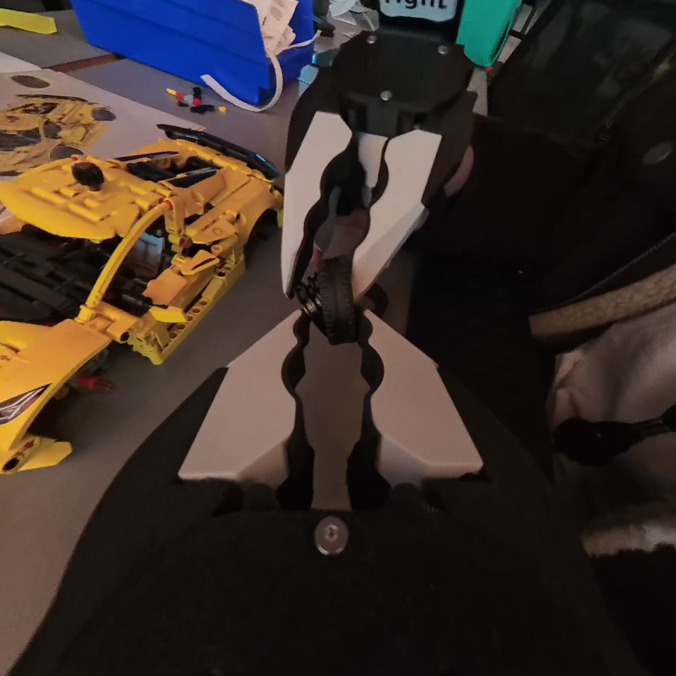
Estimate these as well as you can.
> Depth estimate for point (191,1), please. Roughly is fine. Reply in plain English.
Point (191,1) has a depth from the camera of 34 centimeters.
> Is the camera closer to point (491,489) than to point (420,287)?
Yes.
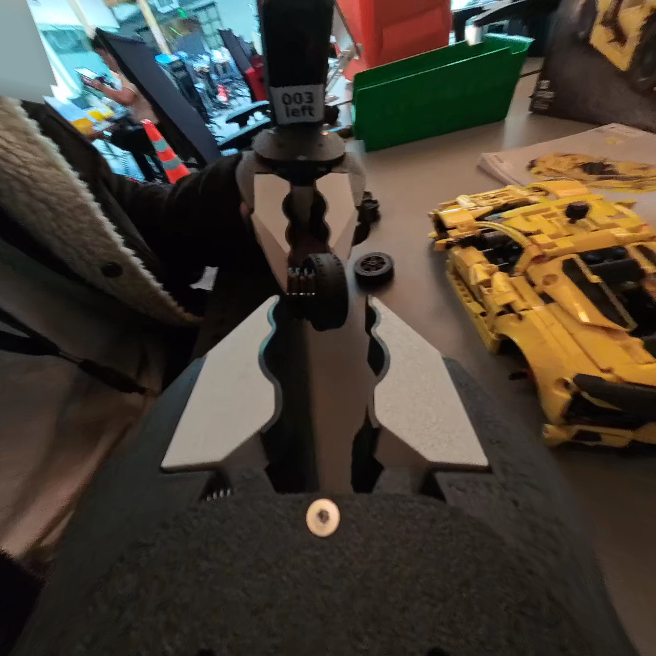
> Depth estimate for point (337,290), please. Roughly is fine. Reply in plain English.
Point (337,290) has a depth from the camera of 14 centimeters.
> Is the camera closer to point (130,367) than to point (494,55)?
Yes.
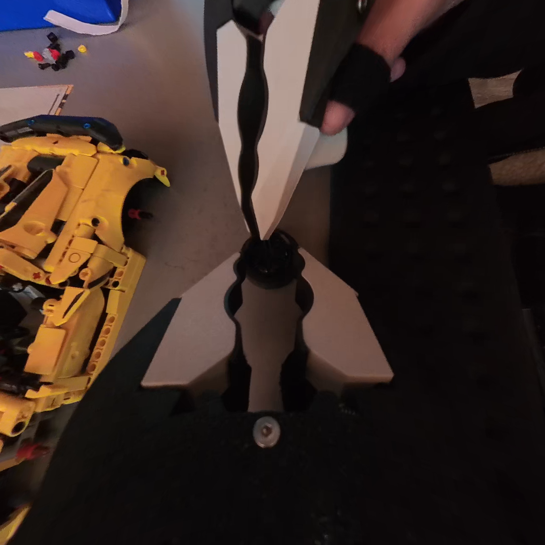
> Depth estimate for point (484,170), please. Roughly is fine. Reply in plain English.
Point (484,170) has a depth from the camera of 15 centimeters.
> Is the camera closer to point (502,184) than to point (310,389)?
No.
